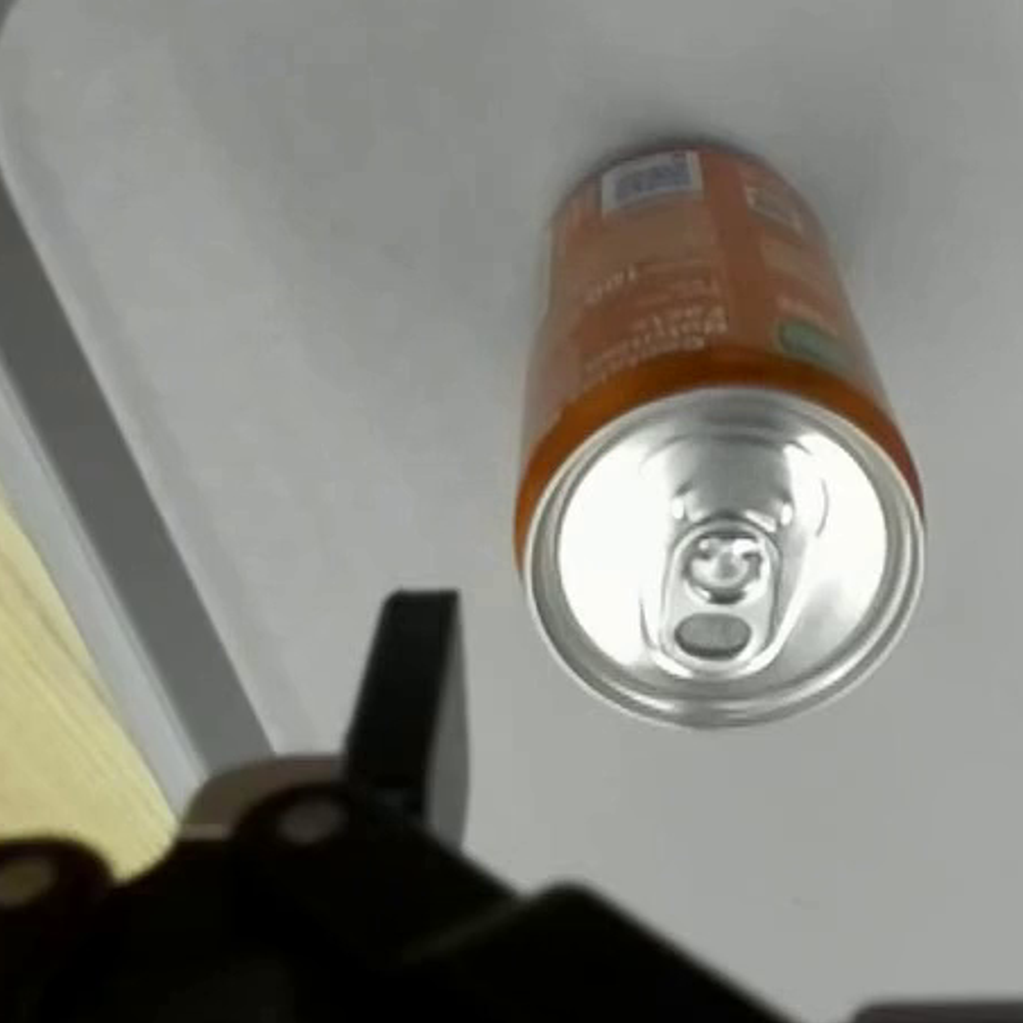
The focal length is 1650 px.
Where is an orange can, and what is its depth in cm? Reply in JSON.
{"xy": [720, 499], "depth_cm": 21.8}
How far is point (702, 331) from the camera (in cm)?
22.4
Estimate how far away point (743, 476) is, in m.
0.217
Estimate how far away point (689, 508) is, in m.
0.218
